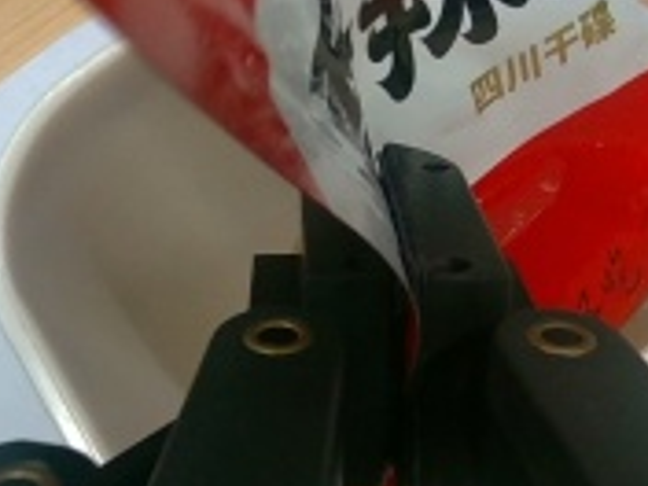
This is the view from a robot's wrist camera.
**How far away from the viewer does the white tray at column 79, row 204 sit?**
11.3 cm

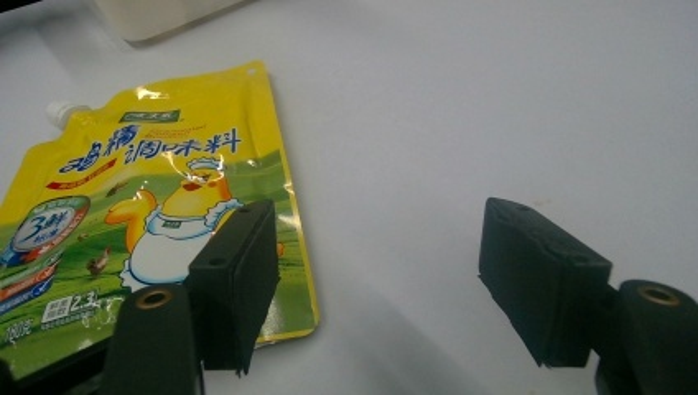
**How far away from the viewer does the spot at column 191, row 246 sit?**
14.3 cm

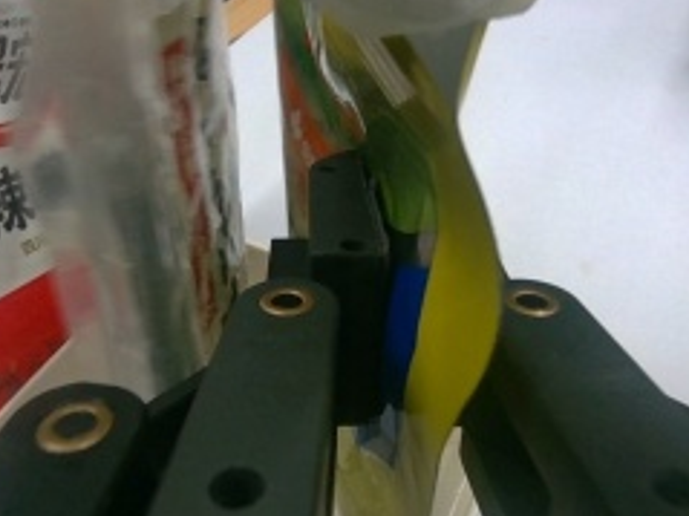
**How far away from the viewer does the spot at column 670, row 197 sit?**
35.8 cm

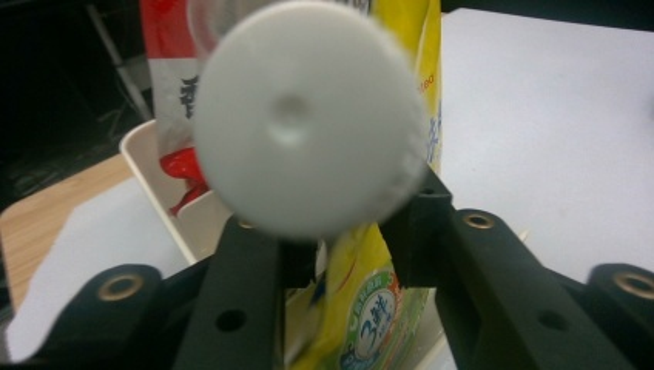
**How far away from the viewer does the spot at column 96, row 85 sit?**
165.0 cm

